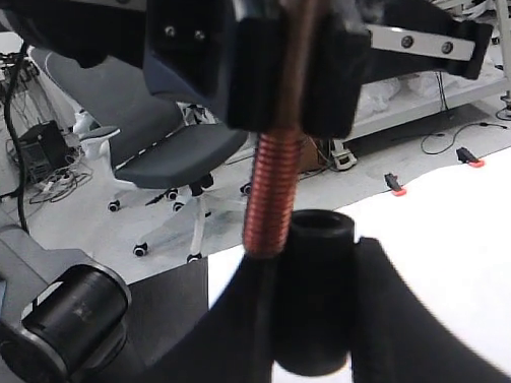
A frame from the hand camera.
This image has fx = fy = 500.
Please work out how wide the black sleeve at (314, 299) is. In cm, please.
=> 1.7 cm
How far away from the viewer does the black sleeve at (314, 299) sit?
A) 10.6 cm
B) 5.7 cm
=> A)
